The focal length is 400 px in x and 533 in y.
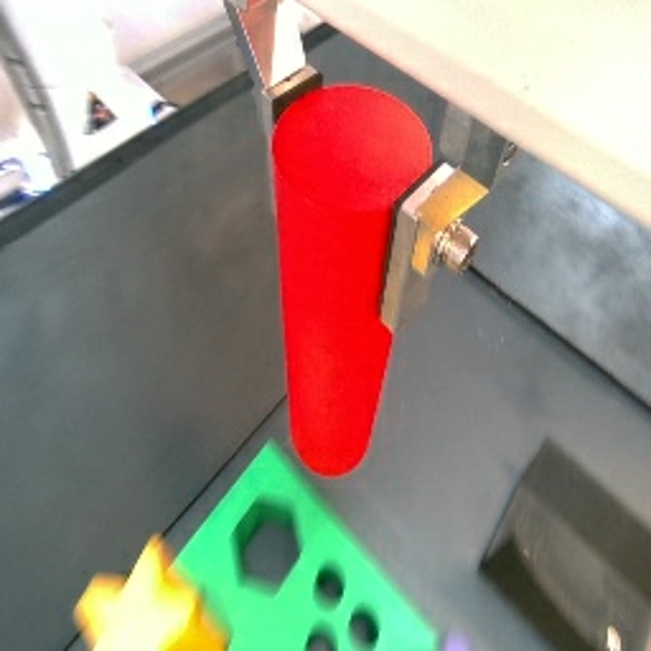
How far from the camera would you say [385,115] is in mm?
138

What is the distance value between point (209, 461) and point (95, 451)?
0.094 metres

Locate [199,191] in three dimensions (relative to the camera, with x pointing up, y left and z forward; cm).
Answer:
(9.0, 10.4, 35.0)

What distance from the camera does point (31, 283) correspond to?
28.4 centimetres

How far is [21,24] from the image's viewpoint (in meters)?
0.347

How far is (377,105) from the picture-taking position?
0.141m

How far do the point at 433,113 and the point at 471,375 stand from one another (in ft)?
0.851

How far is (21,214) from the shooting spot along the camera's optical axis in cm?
28.3

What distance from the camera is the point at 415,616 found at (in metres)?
0.279

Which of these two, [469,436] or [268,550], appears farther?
[469,436]

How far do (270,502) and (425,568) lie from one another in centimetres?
14.1

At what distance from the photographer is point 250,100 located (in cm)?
37.3

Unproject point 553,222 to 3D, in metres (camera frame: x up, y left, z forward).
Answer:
(0.089, -0.263, 0.442)

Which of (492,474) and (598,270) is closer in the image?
(492,474)

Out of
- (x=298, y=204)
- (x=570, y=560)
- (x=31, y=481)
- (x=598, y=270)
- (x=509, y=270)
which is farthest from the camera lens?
(x=509, y=270)

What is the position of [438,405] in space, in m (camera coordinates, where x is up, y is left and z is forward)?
(-0.060, -0.125, 0.411)

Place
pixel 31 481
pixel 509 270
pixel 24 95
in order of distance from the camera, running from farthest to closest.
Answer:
1. pixel 509 270
2. pixel 24 95
3. pixel 31 481

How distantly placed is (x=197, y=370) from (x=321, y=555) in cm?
15.9

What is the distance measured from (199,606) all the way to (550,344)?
0.416 m

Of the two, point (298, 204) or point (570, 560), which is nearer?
point (298, 204)

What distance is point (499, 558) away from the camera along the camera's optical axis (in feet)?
1.007

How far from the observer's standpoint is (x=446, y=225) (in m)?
0.107

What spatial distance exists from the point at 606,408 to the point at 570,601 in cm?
16.7
